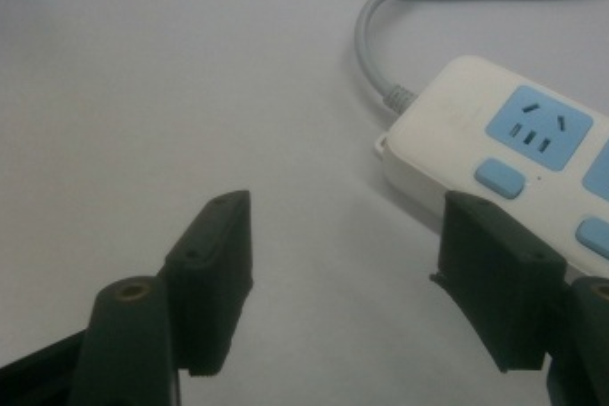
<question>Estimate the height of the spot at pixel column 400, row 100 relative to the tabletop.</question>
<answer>1.9 cm</answer>
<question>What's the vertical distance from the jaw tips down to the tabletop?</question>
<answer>6.8 cm</answer>
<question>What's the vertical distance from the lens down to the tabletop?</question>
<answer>17.3 cm</answer>
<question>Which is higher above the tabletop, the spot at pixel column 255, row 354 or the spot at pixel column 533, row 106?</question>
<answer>The spot at pixel column 533, row 106</answer>
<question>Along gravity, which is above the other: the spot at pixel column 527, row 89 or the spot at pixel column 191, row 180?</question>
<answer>The spot at pixel column 527, row 89</answer>
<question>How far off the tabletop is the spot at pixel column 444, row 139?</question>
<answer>2.9 cm</answer>
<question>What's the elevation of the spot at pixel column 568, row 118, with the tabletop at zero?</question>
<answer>3.0 cm</answer>
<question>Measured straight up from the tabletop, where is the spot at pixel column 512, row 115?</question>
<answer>3.0 cm</answer>
